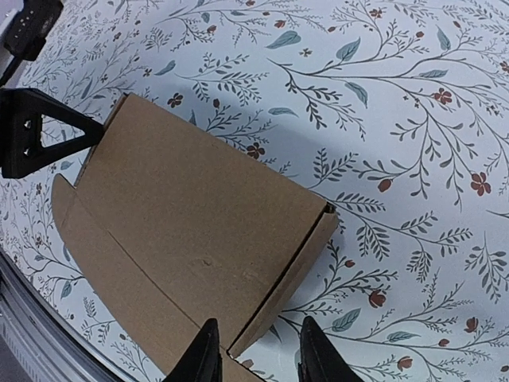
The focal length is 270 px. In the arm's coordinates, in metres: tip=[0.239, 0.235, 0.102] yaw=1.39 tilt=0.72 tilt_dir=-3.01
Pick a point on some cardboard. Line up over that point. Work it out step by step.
Cardboard: pixel (184, 232)
Going straight down, the gripper lands at: (278, 309)
Offset right in the image: about -0.051 m
Offset up in the image: about 0.041 m
Image right, in the arm's axes = (cos(yaw), sin(yaw)) = (cos(1.39), sin(1.39)) = (0.180, 0.984)
Image up, in the arm's axes = (-sin(yaw), cos(yaw)) = (-0.984, 0.180)
Move = offset right * image right + offset up * image up = -0.051 * (0.180, 0.984) + 0.041 * (-0.984, 0.180) = (-0.050, -0.043) m
Goal = tip + move = (0.239, 0.235) + (-0.050, -0.043) = (0.189, 0.192) m
Length of the move = sqrt((-0.050)^2 + (-0.043)^2) = 0.066 m
Already lined up (within 0.02 m)? 0.066 >= 0.02, so no
